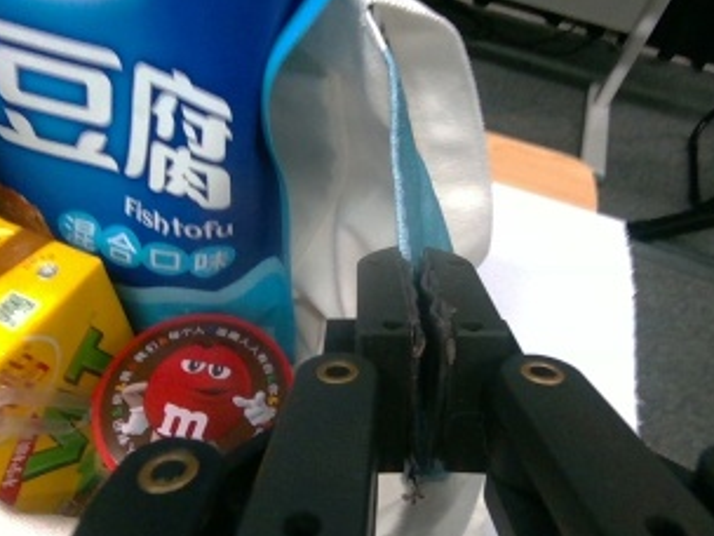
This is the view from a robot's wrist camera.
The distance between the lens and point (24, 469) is 15.8 cm.
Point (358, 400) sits 6.5 cm from the camera.
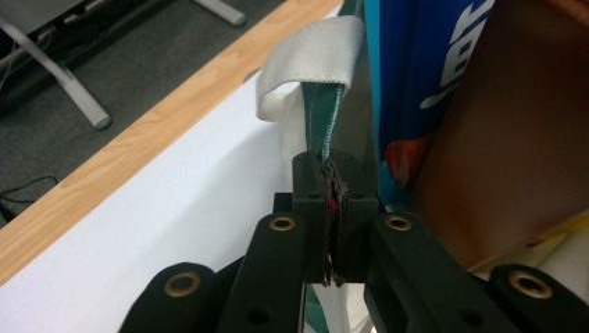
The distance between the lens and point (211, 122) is 30.8 cm.
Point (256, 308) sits 5.1 cm from the camera.
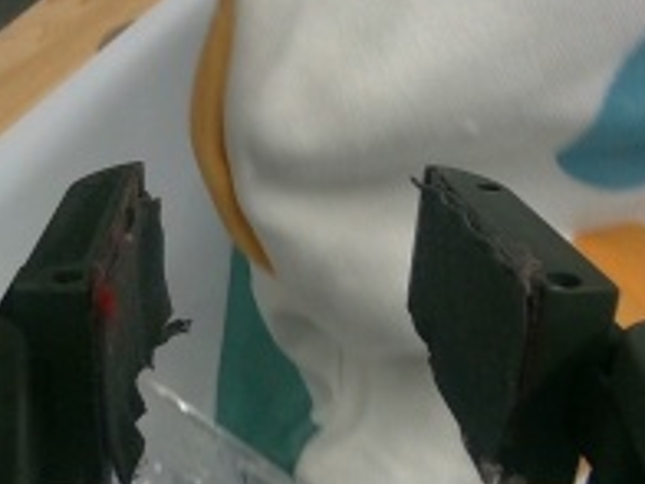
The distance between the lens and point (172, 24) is 37.6 cm.
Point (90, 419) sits 7.6 cm from the camera.
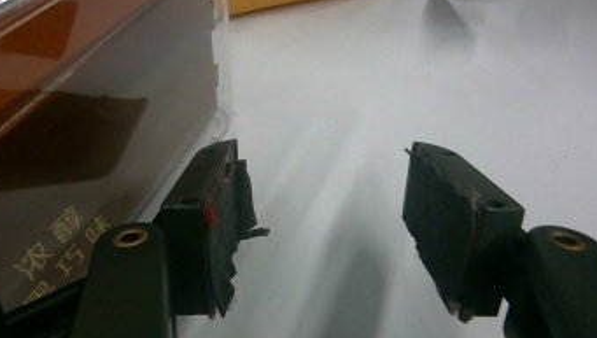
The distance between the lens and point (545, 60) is 18.4 cm.
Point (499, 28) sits 19.5 cm from the camera.
